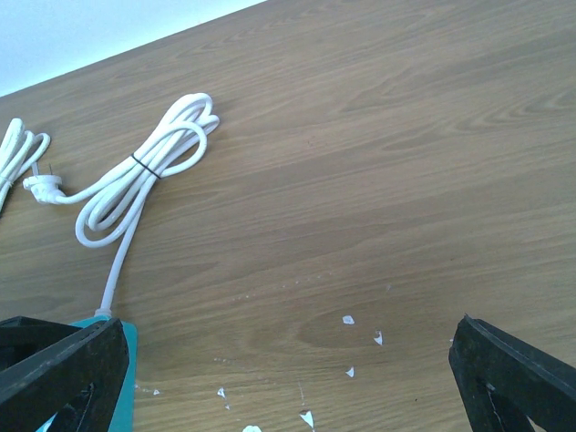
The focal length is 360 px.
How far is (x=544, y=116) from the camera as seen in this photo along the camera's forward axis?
10.58 inches

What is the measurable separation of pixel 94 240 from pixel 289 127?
0.702ft

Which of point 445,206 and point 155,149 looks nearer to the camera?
point 445,206

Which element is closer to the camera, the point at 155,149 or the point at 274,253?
the point at 274,253

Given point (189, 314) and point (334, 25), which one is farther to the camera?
point (334, 25)

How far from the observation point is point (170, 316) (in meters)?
0.272

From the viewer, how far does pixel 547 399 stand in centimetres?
6.2

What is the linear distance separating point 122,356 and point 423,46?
366 millimetres

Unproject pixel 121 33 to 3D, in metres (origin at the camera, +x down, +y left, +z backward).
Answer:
(-0.264, 0.240, -0.511)

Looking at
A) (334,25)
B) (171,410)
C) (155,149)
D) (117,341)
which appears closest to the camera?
(117,341)

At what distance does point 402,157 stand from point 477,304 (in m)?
0.126

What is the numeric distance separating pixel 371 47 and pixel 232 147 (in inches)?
6.92

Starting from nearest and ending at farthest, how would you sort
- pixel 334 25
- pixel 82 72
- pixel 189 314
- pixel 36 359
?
pixel 36 359 < pixel 189 314 < pixel 334 25 < pixel 82 72

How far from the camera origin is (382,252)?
0.251 m

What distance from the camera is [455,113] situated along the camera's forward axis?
0.963 ft

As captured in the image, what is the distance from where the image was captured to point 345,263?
254 mm

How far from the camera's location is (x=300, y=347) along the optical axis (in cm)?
23.3

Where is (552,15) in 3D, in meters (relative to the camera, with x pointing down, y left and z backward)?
(-0.179, -0.237, -0.318)

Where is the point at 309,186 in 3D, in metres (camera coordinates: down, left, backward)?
(-0.025, -0.018, -0.298)

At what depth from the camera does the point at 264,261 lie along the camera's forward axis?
274mm

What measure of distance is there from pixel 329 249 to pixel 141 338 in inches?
6.22

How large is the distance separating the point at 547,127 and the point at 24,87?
2.214 ft

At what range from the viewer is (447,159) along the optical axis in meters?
0.274
